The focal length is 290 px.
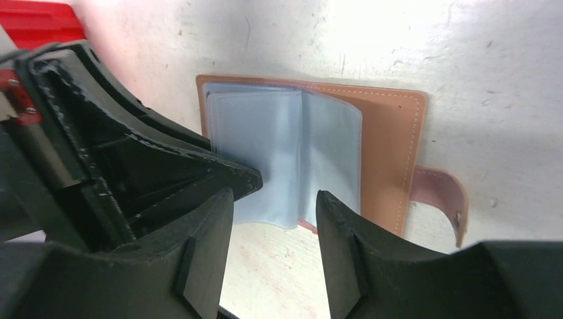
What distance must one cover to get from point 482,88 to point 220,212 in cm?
12.9

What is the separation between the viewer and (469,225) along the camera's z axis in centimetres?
15.4

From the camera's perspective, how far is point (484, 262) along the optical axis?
34mm

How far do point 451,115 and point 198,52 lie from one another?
6.86 inches

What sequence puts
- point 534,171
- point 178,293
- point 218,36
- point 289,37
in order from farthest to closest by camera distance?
1. point 218,36
2. point 289,37
3. point 534,171
4. point 178,293

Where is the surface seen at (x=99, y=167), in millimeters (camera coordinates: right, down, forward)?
(-76, 3, 121)

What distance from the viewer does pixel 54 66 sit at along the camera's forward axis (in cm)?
10.0

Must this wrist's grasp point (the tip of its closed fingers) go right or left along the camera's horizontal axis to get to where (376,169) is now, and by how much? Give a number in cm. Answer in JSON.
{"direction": "right", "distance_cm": 6.0}

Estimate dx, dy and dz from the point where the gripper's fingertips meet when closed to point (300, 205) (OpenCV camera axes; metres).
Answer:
(0.018, 0.014, 0.053)

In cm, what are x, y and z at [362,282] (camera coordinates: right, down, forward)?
(2.0, 3.0, 6.9)

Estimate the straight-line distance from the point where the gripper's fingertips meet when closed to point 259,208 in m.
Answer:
0.057

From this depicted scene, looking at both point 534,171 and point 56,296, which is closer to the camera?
point 56,296

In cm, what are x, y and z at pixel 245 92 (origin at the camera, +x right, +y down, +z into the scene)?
(-2.1, -4.2, 18.2)

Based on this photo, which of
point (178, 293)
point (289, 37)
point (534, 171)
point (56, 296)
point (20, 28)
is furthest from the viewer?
point (20, 28)

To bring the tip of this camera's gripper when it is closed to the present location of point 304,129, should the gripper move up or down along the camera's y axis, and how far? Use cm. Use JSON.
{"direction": "up", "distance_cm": 3.6}

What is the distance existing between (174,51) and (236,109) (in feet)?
0.306

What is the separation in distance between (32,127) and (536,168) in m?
0.209

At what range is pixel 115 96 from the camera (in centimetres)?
14.4

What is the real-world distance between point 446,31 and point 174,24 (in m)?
0.186

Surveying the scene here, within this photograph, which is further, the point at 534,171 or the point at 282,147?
the point at 282,147

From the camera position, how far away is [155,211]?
152 millimetres

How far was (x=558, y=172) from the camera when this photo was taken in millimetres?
126

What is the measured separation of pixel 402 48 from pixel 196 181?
5.01 inches

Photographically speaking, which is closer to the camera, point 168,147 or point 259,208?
point 168,147

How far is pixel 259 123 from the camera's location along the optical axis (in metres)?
0.183

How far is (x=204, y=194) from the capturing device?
0.537 ft

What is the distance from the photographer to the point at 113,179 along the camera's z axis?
13.2cm
